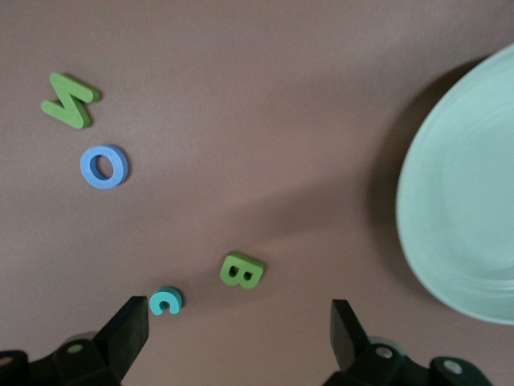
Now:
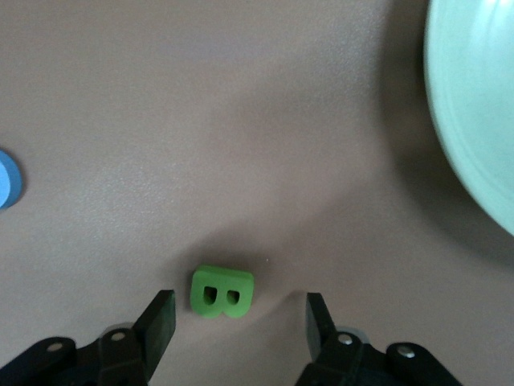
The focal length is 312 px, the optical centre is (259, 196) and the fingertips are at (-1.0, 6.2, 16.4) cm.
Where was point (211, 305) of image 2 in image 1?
[232, 278]
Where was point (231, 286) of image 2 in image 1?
[248, 269]
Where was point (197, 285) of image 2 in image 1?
[227, 264]
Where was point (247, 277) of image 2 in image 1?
[260, 266]
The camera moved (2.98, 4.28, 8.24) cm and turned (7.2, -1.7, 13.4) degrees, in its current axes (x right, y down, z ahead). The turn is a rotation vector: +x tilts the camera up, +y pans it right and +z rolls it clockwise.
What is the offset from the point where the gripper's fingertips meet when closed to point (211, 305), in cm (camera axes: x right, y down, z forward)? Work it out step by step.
Match in image 1: (232, 278)
Lens distortion: small
Without the rotation = (232, 278) rotated by (-7.2, 1.7, -13.4) degrees = (266, 324)
Disparity in x = 266 - 211 = 55 px
Pixels from centre = 266 - 259 = 7 px
Depth = (focal length * move right - pixels from centre * move ahead) / disparity = (312 * 2.98 - 7 * 8.24) / 55 = (929.76 - 57.68) / 55 = 872.08 / 55 = 15.9 cm
Right of the camera = (x - centre x) * depth / focal length = (211 - 259) * 15.9 / 312 = -2.4 cm
Down from the camera = (y - centre y) * depth / focal length = (305 - 196) * 15.9 / 312 = 5.6 cm
Offset = (right, down, depth) - fingertips = (-2.4, 5.6, 15.9) - (-1.0, 6.2, 16.4) = (-1.4, -0.6, -0.5) cm
Between the fingers? yes
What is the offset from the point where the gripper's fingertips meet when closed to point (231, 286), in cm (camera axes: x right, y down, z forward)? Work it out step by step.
Match in image 1: (248, 269)
Lens distortion: small
Without the rotation = (248, 269) rotated by (-7.2, 1.7, -13.4) degrees = (280, 311)
Disparity in x = 280 - 231 = 49 px
Pixels from centre = 280 - 259 = 21 px
Depth = (focal length * move right - pixels from centre * move ahead) / disparity = (312 * 2.98 - 21 * 8.24) / 49 = (929.76 - 173.04) / 49 = 756.72 / 49 = 15.4 cm
Right of the camera = (x - centre x) * depth / focal length = (231 - 259) * 15.4 / 312 = -1.4 cm
Down from the camera = (y - centre y) * depth / focal length = (286 - 196) * 15.4 / 312 = 4.4 cm
Offset = (right, down, depth) - fingertips = (-1.4, 4.4, 15.4) - (-1.0, 6.2, 16.4) = (-0.4, -1.8, -1.0) cm
Between the fingers? no
